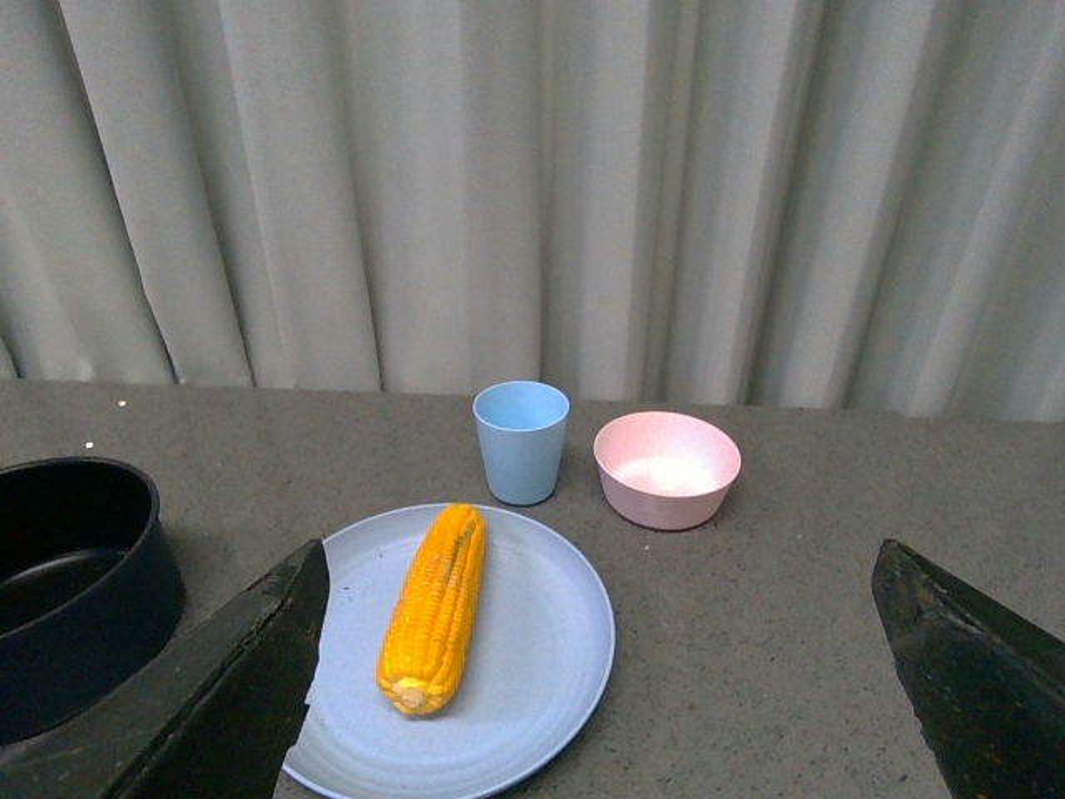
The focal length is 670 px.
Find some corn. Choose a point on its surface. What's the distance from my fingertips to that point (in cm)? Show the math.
Where the fingertips would meet: pixel (585, 556), depth ≈ 10.0 cm
Corn: pixel (426, 640), depth ≈ 37.2 cm
Ahead = object depth - fingertip depth = 37.2 - 10.0 = 27.2 cm
Right of the fingertips ≈ -6.8 cm
Down from the fingertips ≈ 10.8 cm
Straight-line distance = √(ahead² + right² + down²) = √(27.2² + (-6.8)² + 10.8²) = 30.0 cm
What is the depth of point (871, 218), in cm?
60.9
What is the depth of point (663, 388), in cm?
75.2
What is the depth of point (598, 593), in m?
0.438
